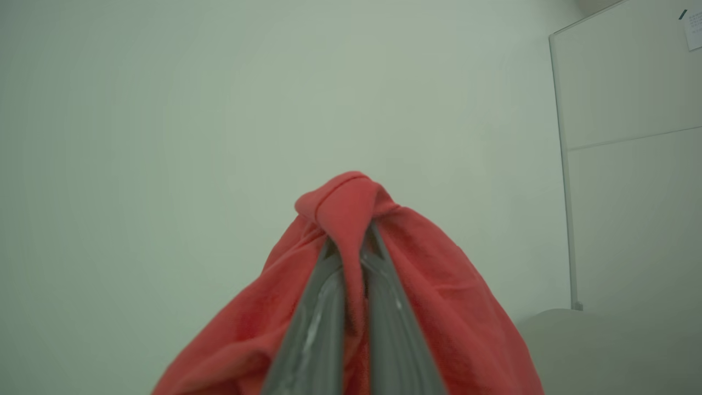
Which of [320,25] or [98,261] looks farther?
[320,25]

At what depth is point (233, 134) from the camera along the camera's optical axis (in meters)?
0.537

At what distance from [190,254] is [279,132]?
310 mm

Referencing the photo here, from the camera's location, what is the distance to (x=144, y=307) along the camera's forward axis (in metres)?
0.453

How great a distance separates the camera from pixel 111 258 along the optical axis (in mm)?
430

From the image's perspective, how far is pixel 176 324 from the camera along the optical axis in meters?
0.480

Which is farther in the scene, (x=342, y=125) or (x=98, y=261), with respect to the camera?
(x=342, y=125)

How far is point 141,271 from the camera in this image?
0.453 metres

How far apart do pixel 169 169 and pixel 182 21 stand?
0.279m

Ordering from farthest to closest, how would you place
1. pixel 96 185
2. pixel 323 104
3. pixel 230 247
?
pixel 323 104
pixel 230 247
pixel 96 185

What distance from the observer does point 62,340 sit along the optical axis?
388mm

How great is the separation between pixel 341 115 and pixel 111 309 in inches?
23.60

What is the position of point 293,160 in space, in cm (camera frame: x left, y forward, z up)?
(13.5, 60.8, 11.2)

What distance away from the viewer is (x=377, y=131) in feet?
2.339

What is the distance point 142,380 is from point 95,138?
421 mm

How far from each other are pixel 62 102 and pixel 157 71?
0.153 meters

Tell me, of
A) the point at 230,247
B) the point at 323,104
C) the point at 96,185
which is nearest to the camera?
the point at 96,185

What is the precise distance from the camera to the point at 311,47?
1.965ft

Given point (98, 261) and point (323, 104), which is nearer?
point (98, 261)

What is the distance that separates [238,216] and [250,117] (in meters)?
0.209

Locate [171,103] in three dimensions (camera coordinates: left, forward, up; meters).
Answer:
(0.332, 0.476, 0.195)

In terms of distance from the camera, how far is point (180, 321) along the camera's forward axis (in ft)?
1.586

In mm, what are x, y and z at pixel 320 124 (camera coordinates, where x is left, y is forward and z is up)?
(77, 637, 205)
